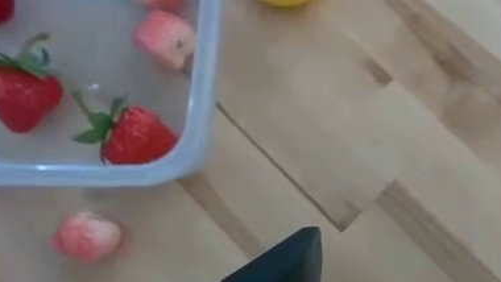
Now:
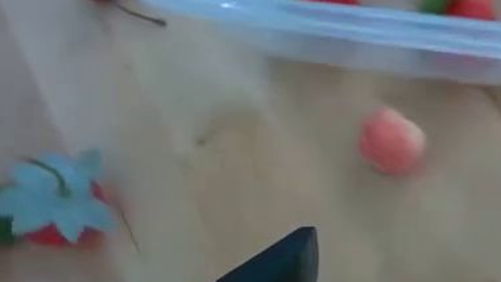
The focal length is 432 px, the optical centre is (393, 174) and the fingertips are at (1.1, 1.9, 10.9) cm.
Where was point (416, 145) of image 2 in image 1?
[99, 239]
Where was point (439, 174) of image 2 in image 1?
[140, 251]
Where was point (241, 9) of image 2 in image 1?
out of view
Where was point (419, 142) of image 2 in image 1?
[107, 235]
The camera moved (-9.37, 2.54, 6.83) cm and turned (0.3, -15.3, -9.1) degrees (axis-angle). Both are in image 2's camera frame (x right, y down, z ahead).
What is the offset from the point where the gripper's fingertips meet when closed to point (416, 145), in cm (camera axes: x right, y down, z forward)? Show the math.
In image 1: (99, 239)
Lens distortion: small
Without the rotation = (99, 239) rotated by (-0.3, 15.3, 9.1) degrees = (239, 200)
Parallax in x = 239 - 416 = -177 px
Pixels from centre = 239 - 393 = -154 px
Depth = (focal length * move right - pixels from centre * move ahead) / parallax = (432 * (-9.37) - (-154) * 6.83) / (-177) = (-4047.84 - (-1051.82)) / (-177) = -2996.02 / (-177) = 16.9 cm
Right of the camera = (x - centre x) * depth / focal length = (416 - 393) * 16.9 / 432 = 0.9 cm
Down from the camera = (y - centre y) * depth / focal length = (145 - 174) * 16.9 / 432 = -1.1 cm
Offset = (right, down, depth) - fingertips = (0.9, -1.1, 16.9) - (1.1, 1.9, 10.9) = (-0.2, -3.0, 6.0) cm
Between the fingers? no
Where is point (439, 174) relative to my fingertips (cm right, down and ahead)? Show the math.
In image 1: (140, 251)
Lens distortion: small
Without the rotation = (140, 251) rotated by (-0.3, 15.3, 9.1) degrees = (268, 217)
Parallax in x = 268 - 439 = -171 px
Pixels from centre = 268 - 393 = -125 px
Depth = (focal length * move right - pixels from centre * move ahead) / parallax = (432 * (-9.37) - (-125) * 6.83) / (-171) = (-4047.84 - (-853.75)) / (-171) = -3194.09 / (-171) = 18.7 cm
Right of the camera = (x - centre x) * depth / focal length = (439 - 393) * 18.7 / 432 = 2.0 cm
Down from the camera = (y - centre y) * depth / focal length = (174 - 174) * 18.7 / 432 = 0.0 cm
Offset = (right, down, depth) - fingertips = (2.0, 0.0, 18.7) - (1.1, 1.9, 10.9) = (0.9, -1.9, 7.8) cm
Between the fingers? no
